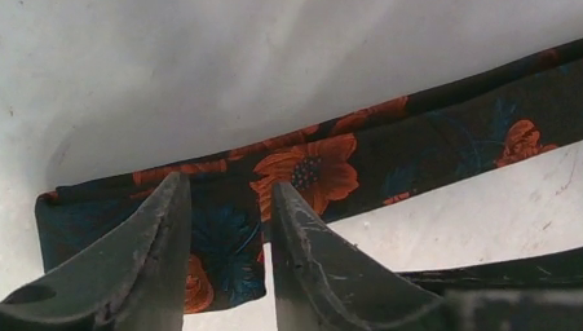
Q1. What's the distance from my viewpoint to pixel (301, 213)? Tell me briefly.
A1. I'd estimate 11.8 cm.

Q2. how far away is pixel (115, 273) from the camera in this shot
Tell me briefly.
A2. That's 8.4 cm.

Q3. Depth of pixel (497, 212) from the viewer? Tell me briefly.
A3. That's 26.3 cm.

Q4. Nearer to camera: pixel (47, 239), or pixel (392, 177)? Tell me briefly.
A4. Pixel (47, 239), I think.

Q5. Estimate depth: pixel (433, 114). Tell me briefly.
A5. Estimated at 20.8 cm.

